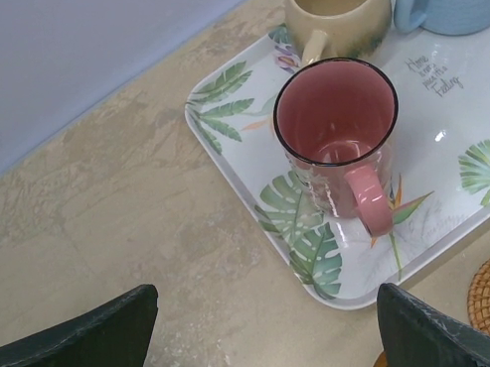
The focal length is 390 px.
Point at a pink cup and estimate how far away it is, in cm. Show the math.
Position in the image: (336, 106)
Opposite edges: (330, 213), (338, 59)
Size in pixels = √((338 − 330)² + (213 − 59)²) = 154 px
True size ≈ 12.7 cm
Distance from the camera = focal length × true size / size in pixels = 390 × 12.7 / 154 = 32.2 cm
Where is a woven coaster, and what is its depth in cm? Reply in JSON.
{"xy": [486, 282], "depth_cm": 32.6}
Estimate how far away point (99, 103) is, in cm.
48.2
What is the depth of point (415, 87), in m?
0.394
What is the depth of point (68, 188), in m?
0.446
